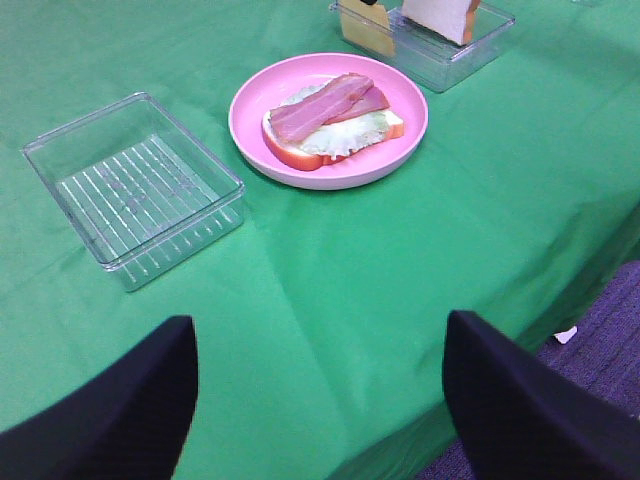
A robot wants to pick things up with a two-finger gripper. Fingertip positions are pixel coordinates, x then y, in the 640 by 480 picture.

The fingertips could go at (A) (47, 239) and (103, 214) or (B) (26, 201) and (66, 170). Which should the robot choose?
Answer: A

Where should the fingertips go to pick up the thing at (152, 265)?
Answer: [[162, 155], [201, 136]]

